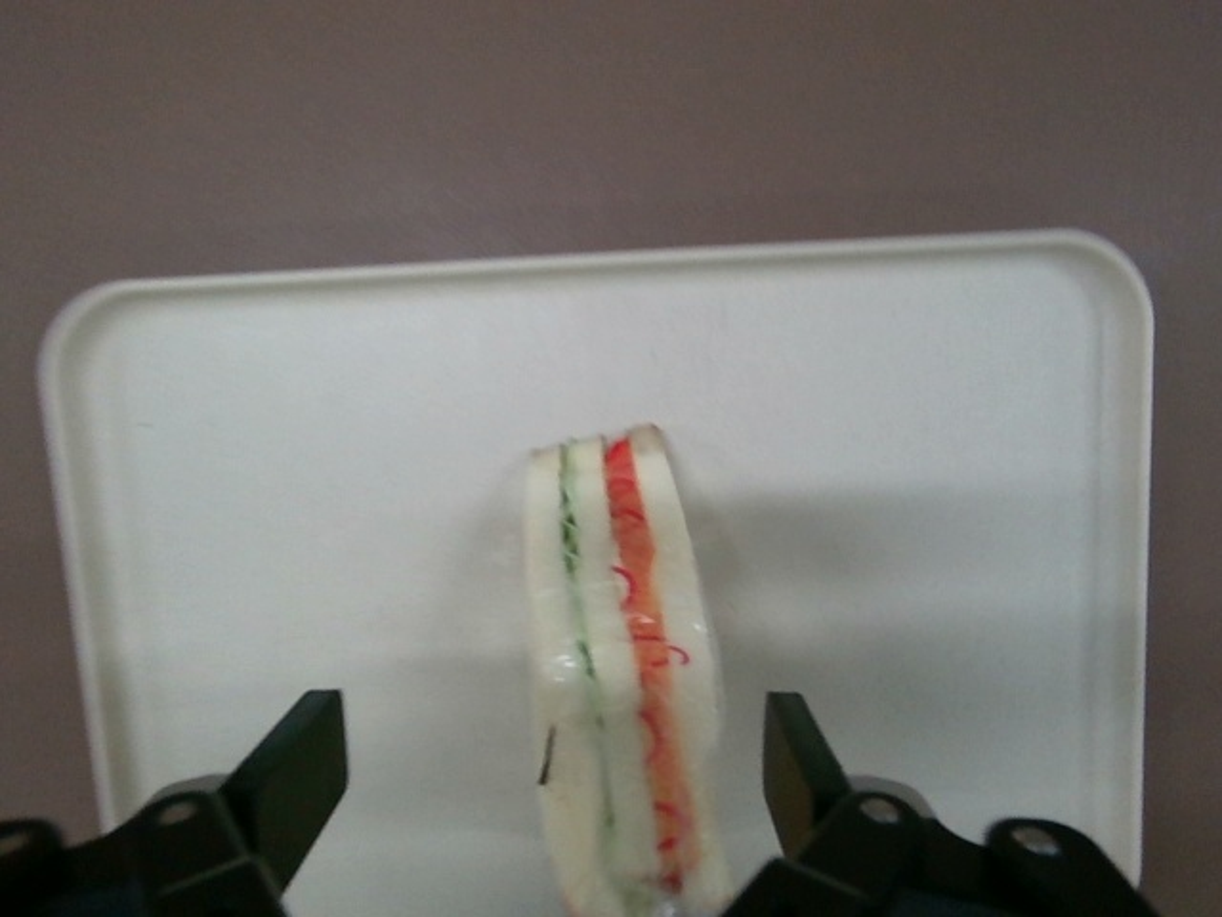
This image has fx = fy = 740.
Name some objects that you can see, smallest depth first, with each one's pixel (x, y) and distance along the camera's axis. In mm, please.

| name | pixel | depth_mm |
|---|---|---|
| wrapped sandwich | [627, 686] | 200 |
| white tray | [913, 474] | 267 |

